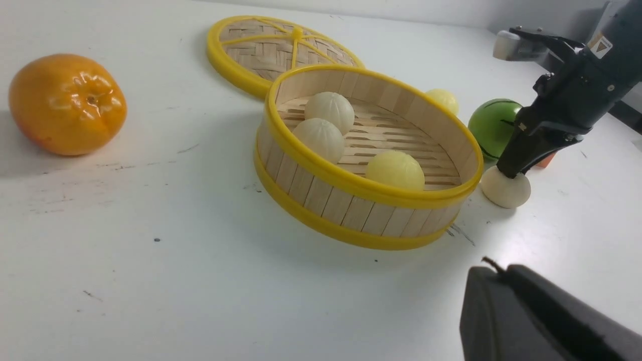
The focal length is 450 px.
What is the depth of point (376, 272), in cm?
38.0
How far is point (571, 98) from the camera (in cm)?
41.8
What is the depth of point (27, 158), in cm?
36.3
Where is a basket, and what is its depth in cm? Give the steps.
Position in the image: (377, 216)
Opposite edges: (263, 115), (463, 201)
Size in pixels = √((463 − 263)² + (201 − 115)²) = 218 px
Physical size ≈ 19.0 cm
Distance from the camera = focal length × physical size ÷ size in pixels = 450 × 19.0 ÷ 218 = 39.2 cm
